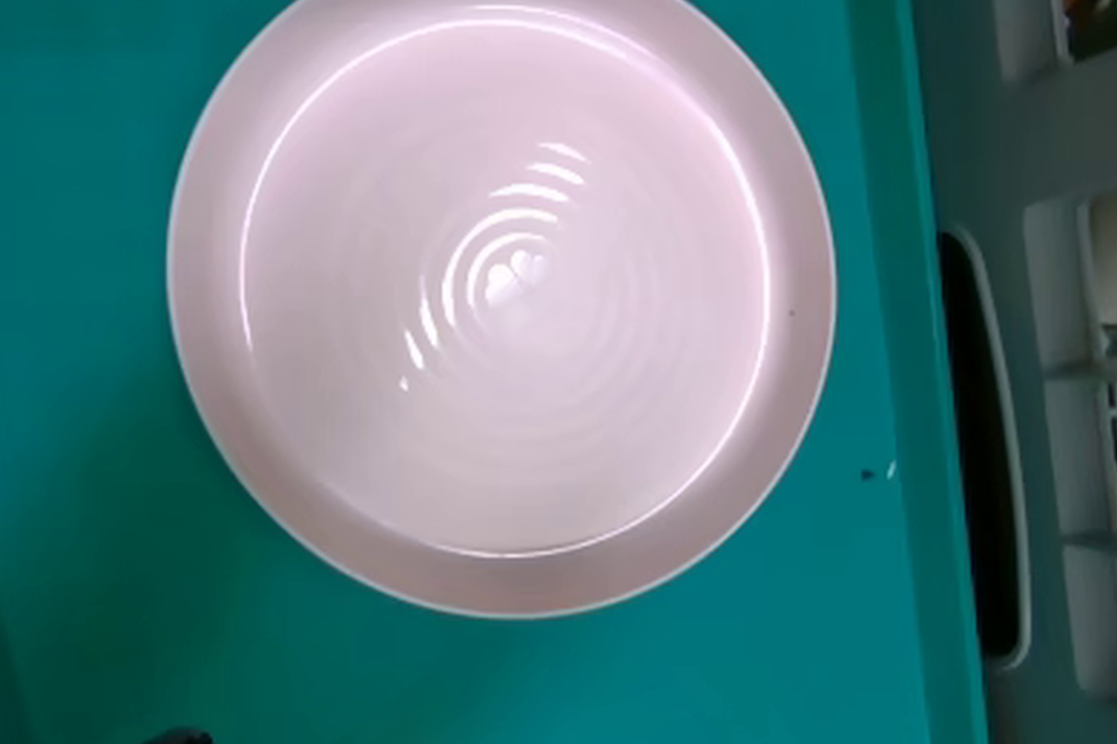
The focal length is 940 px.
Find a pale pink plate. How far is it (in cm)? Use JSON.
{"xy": [503, 291], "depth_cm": 27.5}
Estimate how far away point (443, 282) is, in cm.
26.9
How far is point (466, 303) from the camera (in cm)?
27.2
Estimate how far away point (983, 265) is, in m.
0.296
